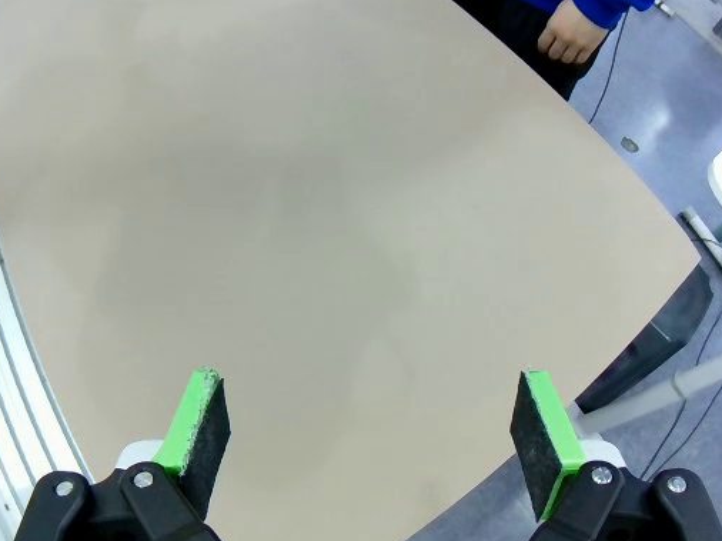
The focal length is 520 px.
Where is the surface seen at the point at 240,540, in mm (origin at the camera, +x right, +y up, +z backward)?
(-81, -185, -313)

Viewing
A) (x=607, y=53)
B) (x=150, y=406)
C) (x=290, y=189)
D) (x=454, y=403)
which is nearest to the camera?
(x=150, y=406)

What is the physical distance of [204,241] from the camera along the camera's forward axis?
40.9 cm

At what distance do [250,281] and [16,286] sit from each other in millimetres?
205

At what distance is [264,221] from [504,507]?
1.101 metres

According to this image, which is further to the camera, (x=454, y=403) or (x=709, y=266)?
(x=709, y=266)

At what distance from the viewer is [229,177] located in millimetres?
440

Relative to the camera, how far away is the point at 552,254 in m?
0.453

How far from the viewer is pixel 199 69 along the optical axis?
49.6 centimetres

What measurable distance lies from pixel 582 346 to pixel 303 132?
320mm

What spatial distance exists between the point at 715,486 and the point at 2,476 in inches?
68.95

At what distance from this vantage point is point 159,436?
337mm

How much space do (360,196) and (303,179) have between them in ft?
0.173

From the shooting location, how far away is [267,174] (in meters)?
0.447

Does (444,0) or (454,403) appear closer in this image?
(454,403)

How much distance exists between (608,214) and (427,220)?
19.9cm

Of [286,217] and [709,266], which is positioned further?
[709,266]

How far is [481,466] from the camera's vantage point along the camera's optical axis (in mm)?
359

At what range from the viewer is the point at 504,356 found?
0.402 meters

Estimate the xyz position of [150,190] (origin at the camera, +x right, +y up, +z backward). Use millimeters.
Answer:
(-184, 70, -424)

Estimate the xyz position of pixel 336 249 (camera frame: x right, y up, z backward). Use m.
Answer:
(-0.020, 0.018, -0.424)

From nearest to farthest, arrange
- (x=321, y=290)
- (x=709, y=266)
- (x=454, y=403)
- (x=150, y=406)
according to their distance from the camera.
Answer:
(x=150, y=406) < (x=454, y=403) < (x=321, y=290) < (x=709, y=266)

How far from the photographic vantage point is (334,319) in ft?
1.300
